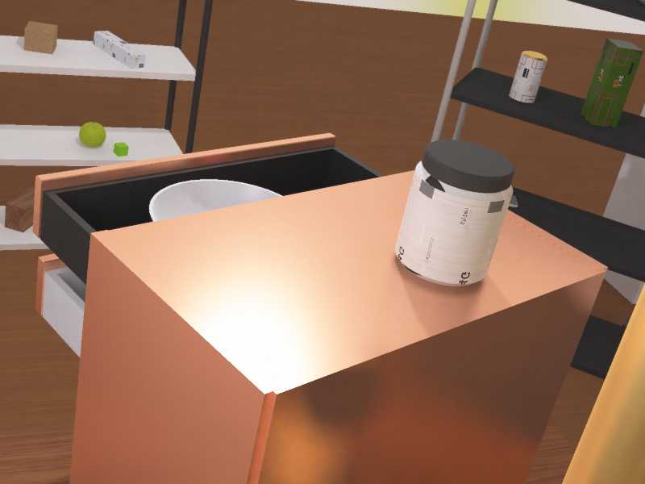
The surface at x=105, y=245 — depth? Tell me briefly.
About 0.748 metres from the camera.
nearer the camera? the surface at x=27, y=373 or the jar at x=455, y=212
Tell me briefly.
The jar at x=455, y=212, by the look of it.
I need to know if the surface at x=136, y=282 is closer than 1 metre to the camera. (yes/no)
yes
